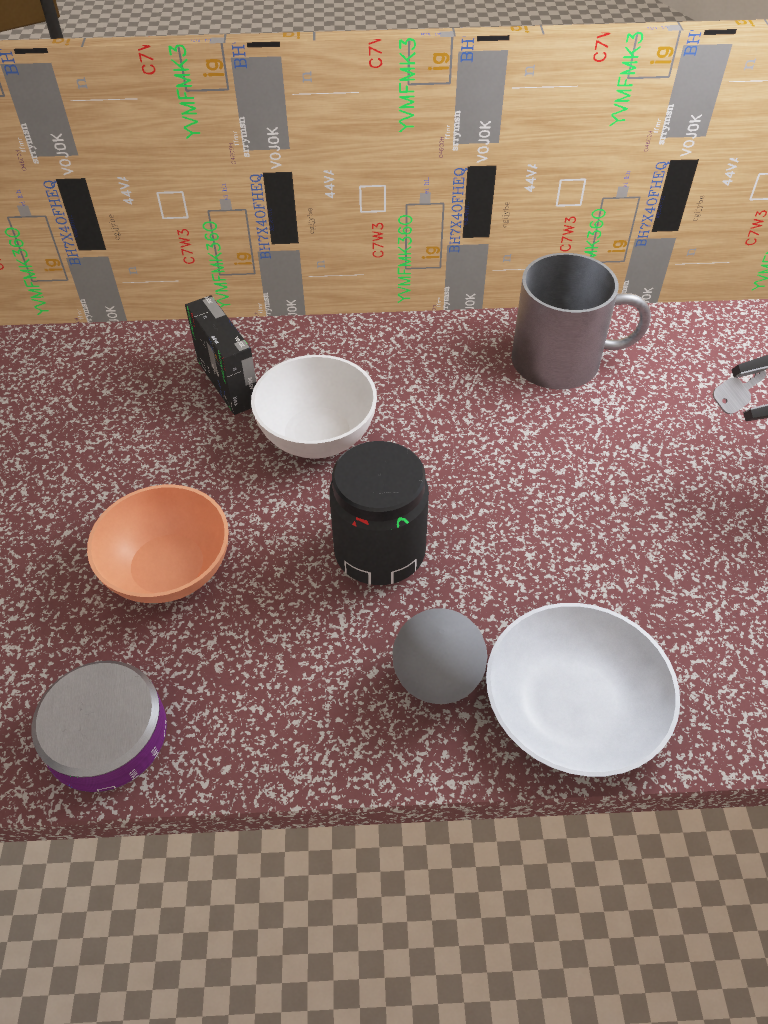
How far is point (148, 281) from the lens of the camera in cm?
114.0

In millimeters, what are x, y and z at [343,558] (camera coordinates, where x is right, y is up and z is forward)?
(-31, -36, 694)

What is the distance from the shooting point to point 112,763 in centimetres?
58.2

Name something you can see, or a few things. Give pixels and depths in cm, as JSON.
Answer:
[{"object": "box", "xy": [222, 353], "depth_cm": 77.2}, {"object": "bowl", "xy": [158, 543], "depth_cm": 72.9}]

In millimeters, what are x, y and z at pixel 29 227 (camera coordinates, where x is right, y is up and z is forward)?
(-425, 341, 1071)

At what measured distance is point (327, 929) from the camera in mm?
1373

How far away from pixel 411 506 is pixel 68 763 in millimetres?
287

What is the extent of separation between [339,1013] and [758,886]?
0.678 m

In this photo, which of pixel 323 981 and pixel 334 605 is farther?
pixel 323 981

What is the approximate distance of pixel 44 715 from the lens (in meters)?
0.602

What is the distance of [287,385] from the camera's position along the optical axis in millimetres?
812

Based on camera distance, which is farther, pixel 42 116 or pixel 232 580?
pixel 42 116

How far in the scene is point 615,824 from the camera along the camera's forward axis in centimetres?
147.0

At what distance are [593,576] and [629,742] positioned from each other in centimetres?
14.4

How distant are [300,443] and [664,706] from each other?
34.8 cm

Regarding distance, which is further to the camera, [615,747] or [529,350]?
[529,350]

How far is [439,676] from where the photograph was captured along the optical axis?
1.962 feet

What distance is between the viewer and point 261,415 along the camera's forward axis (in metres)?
0.784
